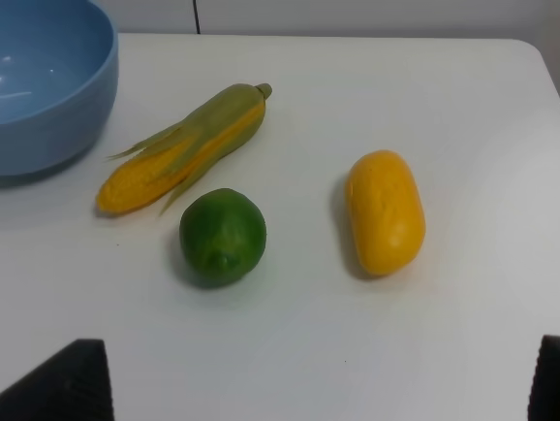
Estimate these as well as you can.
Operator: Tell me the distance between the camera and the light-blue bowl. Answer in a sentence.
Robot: The distance from the camera to the light-blue bowl is 22.4 inches.
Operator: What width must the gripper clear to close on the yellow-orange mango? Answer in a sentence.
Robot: Width-wise, the yellow-orange mango comes in at 2.3 inches.
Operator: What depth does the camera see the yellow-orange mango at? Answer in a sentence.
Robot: The yellow-orange mango sits 17.4 inches from the camera.
